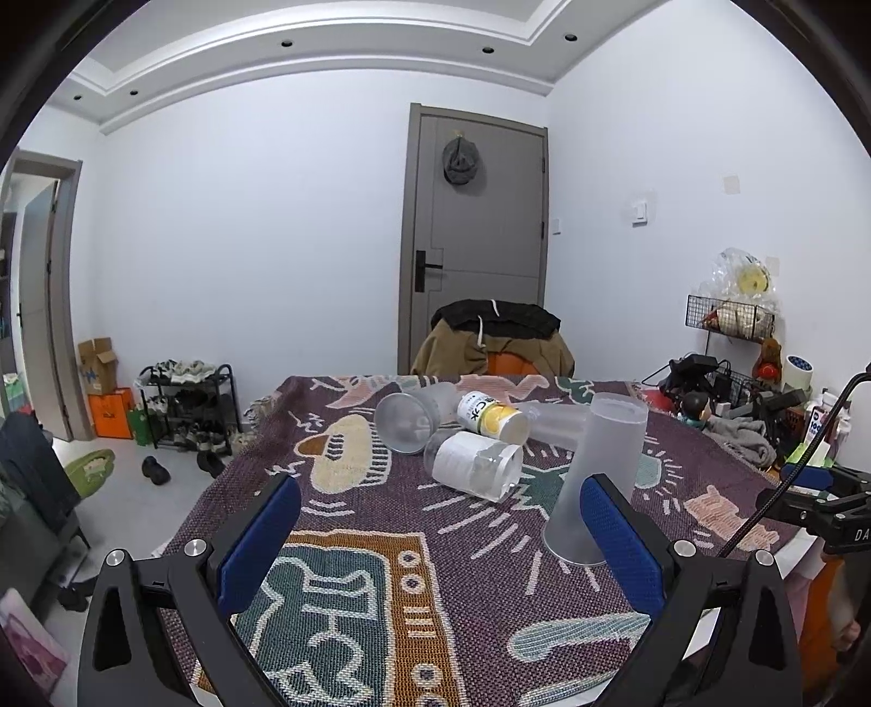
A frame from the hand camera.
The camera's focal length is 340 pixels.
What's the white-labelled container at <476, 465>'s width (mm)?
about 65 millimeters
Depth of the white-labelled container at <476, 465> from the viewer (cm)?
about 34.4 centimeters
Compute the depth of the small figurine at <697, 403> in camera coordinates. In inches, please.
about 19.8 inches
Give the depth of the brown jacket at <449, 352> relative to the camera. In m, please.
about 1.233 meters
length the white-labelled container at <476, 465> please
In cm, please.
about 11.7 centimeters
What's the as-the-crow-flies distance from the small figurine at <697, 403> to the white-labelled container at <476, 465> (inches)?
about 19.1 inches
